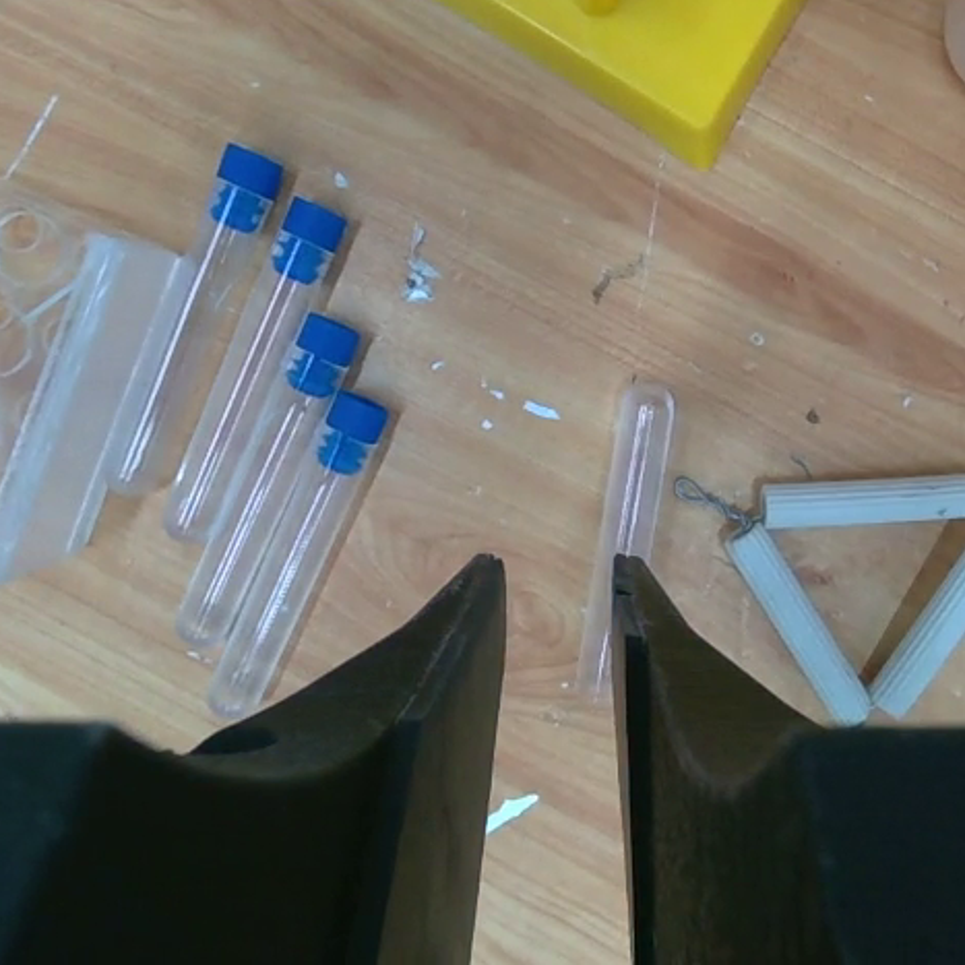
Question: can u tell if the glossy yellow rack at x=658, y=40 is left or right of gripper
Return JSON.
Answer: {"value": "right"}

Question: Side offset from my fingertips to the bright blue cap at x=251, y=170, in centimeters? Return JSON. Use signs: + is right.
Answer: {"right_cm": -7.0}

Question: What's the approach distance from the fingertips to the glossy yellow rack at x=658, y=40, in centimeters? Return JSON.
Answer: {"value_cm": 11.0}

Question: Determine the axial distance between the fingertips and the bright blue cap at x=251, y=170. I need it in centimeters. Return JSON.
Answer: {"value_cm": 9.3}

